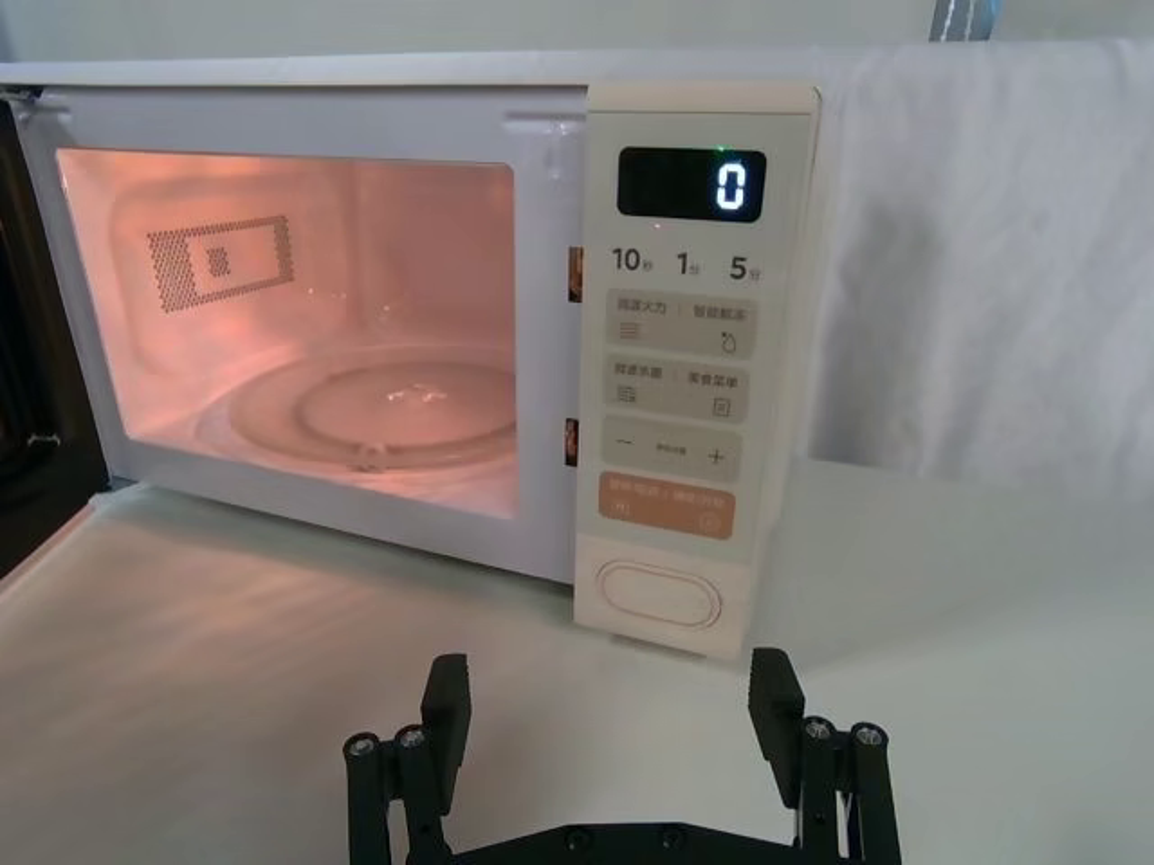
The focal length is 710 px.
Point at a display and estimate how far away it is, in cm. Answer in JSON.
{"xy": [714, 184], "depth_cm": 25.3}
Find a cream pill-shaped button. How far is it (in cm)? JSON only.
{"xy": [655, 593], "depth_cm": 32.7}
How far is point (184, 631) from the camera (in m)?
0.356
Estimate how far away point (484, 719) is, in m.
0.311
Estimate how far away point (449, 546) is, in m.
0.394
